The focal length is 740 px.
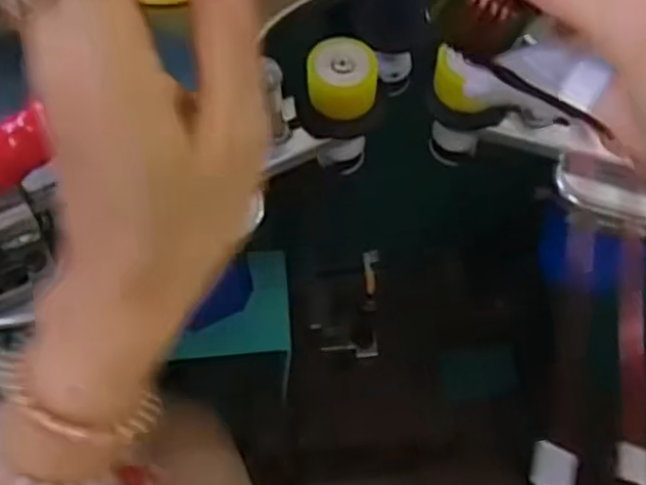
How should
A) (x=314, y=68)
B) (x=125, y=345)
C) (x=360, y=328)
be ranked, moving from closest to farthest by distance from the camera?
(x=125, y=345) < (x=314, y=68) < (x=360, y=328)

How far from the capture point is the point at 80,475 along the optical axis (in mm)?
253

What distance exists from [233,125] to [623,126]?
5.05 inches

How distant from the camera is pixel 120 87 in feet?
0.71

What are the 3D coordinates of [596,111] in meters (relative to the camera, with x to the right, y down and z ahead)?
(0.094, -0.045, 0.249)

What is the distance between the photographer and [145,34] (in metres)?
0.22

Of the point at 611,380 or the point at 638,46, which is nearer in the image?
the point at 638,46

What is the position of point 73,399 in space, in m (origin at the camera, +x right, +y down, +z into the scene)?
(-0.080, 0.051, 0.244)

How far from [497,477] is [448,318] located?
222 millimetres

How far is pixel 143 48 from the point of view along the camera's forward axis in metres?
0.22

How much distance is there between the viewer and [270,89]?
0.35 meters

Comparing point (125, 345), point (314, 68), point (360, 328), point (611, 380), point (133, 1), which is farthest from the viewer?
point (611, 380)

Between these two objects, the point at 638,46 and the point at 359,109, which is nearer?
the point at 638,46

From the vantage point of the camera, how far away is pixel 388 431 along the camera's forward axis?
39.70 inches

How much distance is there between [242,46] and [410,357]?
2.656 feet

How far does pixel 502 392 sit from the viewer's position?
0.97 m

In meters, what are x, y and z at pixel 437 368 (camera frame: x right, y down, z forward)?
(0.156, 0.171, 0.992)

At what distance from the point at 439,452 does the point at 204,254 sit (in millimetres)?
827

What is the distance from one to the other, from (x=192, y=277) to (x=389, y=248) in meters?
0.74

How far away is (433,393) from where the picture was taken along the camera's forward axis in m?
0.99

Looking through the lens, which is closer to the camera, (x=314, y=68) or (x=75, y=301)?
(x=75, y=301)

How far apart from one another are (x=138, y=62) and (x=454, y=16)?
115mm

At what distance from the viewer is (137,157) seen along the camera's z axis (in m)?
0.22
